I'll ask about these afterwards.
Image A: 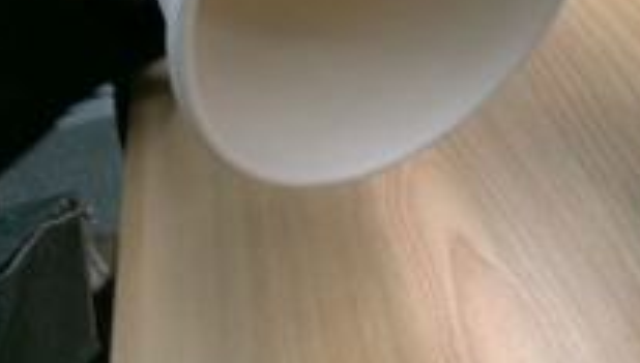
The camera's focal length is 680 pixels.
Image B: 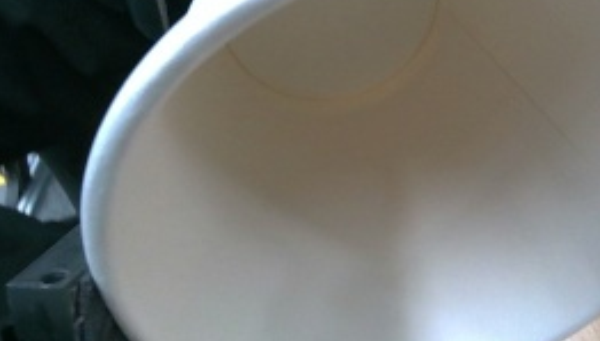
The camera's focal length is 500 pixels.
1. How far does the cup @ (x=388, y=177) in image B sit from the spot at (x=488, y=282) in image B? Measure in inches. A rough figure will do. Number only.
1
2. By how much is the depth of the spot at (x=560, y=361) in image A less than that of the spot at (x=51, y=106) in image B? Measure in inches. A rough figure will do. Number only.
5
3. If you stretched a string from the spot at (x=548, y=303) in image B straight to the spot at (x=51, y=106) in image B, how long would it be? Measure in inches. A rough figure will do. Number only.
12
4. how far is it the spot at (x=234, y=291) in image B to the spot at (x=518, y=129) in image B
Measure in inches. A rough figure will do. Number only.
2
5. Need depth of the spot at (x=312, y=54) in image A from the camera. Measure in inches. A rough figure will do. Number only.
6
